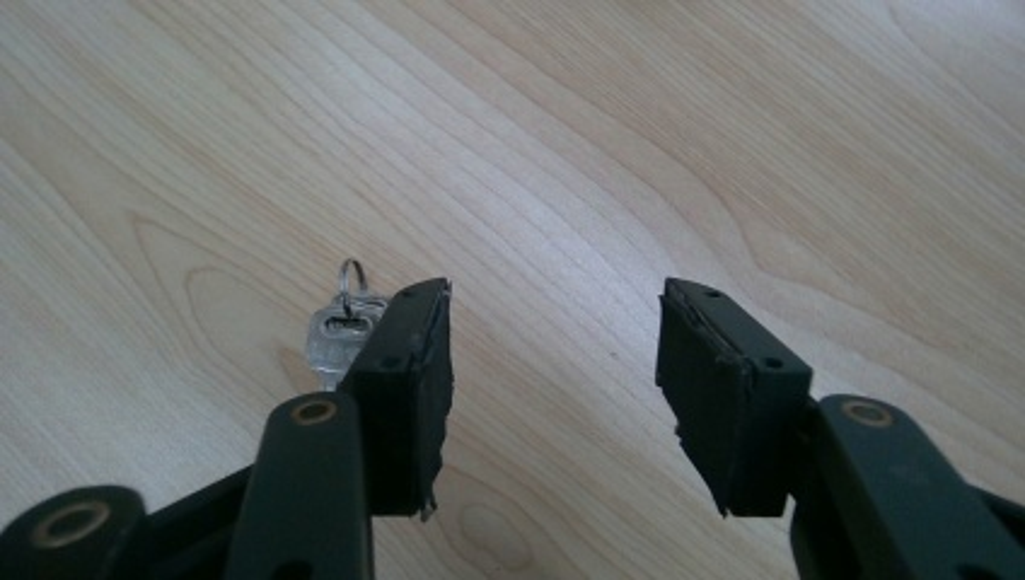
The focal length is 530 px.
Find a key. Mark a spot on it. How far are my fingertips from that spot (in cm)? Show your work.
Where the fingertips would meet: at (552, 330), depth ≈ 11.2 cm
Key: at (339, 329), depth ≈ 16.4 cm
Ahead = object depth − fingertip depth = 16.4 − 11.2 = 5.2 cm
Right of the fingertips ≈ -6.2 cm
Down from the fingertips ≈ 0.4 cm
Distance = √(ahead² + right² + down²) = √(5.2² + (-6.2)² + 0.4²) = 8.1 cm
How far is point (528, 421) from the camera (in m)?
0.164
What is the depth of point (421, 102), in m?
0.185
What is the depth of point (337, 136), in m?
0.183
